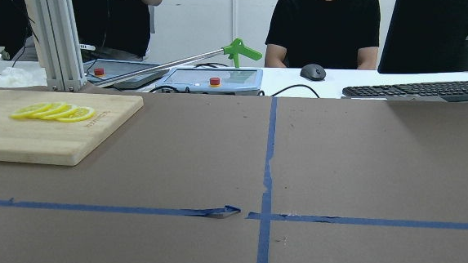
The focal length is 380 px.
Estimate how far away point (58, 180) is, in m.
0.433
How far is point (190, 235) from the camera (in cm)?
34.9
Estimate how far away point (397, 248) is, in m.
0.337
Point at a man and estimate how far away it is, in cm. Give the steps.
Location: (325, 23)
Endpoints: (272, 16), (379, 19)
Span in pixels = √((379 − 272)² + (19 − 16)²) = 107 px
Physical span ≈ 45.3 cm
Distance = focal length × physical span ÷ span in pixels = 380 × 45.3 ÷ 107 = 160.9 cm
